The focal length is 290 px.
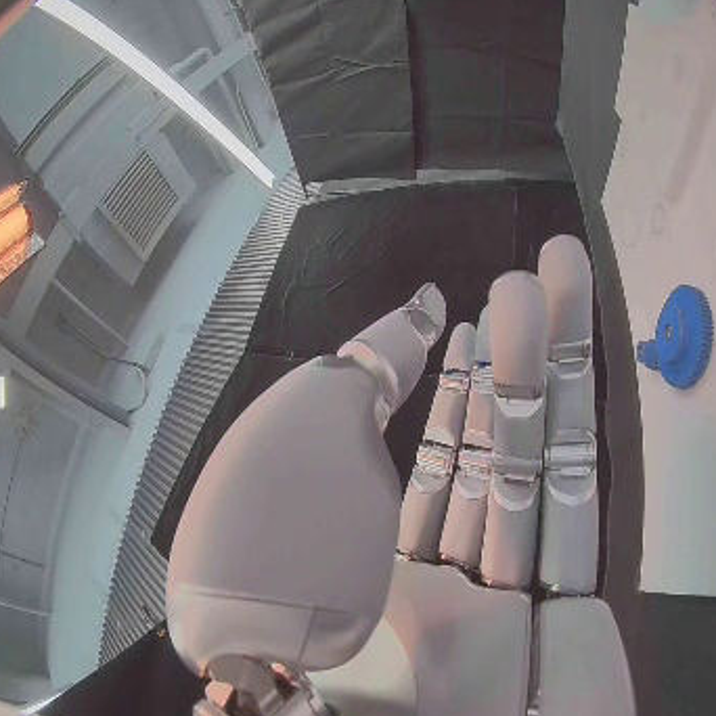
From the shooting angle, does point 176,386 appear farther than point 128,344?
No

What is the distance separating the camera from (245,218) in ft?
5.877

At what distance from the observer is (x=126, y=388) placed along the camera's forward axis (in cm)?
149.4

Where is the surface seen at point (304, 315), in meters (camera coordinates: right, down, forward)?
(-0.213, -0.138, 1.135)

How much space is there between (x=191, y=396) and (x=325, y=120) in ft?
3.953

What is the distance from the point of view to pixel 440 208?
1095 millimetres

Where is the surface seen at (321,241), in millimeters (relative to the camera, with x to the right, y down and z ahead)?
(-175, -440, 1319)

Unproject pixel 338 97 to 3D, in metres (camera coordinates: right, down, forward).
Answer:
(-0.104, -0.932, 1.102)

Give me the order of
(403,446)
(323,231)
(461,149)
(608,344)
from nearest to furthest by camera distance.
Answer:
(608,344) → (403,446) → (461,149) → (323,231)

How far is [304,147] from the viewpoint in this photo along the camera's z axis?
1333mm

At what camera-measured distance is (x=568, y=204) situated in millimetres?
860

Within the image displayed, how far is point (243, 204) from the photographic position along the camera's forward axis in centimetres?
190.9

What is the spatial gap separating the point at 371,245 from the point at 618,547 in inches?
44.02

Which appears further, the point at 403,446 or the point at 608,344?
the point at 403,446

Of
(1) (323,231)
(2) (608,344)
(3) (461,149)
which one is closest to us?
(2) (608,344)

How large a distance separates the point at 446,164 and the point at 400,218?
0.318m

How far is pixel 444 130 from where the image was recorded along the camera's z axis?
1.066 metres

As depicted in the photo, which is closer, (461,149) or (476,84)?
(476,84)

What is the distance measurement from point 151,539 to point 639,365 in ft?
5.069

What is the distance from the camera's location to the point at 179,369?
135.0 cm

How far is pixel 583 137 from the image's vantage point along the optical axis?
33.6cm

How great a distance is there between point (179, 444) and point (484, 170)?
1.684 m

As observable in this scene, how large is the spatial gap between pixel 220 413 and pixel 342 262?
70.1 centimetres
